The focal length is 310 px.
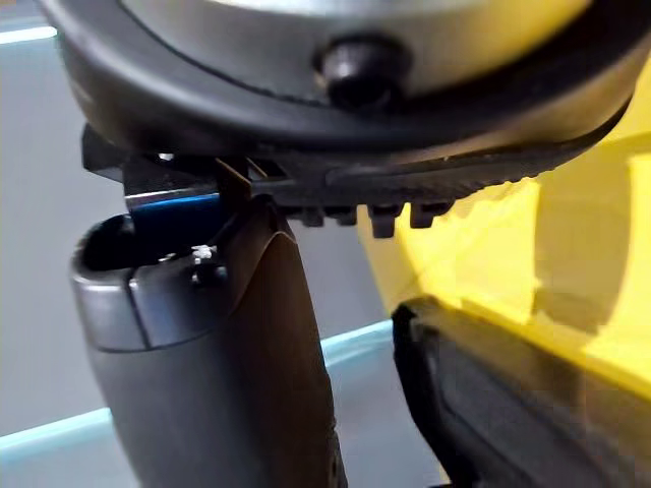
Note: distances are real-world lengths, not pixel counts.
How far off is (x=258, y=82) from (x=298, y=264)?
0.174 feet

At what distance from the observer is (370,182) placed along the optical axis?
0.254ft

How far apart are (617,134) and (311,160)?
15.2 cm

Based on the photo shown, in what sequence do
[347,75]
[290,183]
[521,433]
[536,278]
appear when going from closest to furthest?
[347,75]
[290,183]
[521,433]
[536,278]

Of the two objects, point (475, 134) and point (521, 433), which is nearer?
point (475, 134)

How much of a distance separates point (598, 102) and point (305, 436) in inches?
4.08

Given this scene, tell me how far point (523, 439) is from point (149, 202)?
14.7 centimetres

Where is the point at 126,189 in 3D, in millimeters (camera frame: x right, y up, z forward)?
(-43, 12, 64)

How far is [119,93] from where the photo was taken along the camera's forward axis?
51mm

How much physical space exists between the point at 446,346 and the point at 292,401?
11.9 centimetres

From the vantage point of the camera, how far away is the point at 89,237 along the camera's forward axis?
0.06 meters

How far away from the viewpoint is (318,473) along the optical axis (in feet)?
0.30

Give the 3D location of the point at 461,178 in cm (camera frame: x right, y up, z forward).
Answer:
(3.3, 1.8, 7.8)

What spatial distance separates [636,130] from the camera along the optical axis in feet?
0.41

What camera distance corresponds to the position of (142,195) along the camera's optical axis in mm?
63

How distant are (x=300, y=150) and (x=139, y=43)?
0.03m

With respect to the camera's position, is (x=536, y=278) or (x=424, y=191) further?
(x=536, y=278)

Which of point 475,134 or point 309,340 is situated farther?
point 309,340

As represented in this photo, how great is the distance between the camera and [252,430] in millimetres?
63

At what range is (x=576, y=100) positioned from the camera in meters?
0.06

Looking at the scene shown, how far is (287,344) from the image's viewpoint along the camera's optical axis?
0.08 m

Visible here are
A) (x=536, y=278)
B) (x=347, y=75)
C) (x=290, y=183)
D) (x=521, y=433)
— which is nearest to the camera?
(x=347, y=75)

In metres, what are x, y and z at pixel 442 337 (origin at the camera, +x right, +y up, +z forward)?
(0.063, -0.050, 0.174)
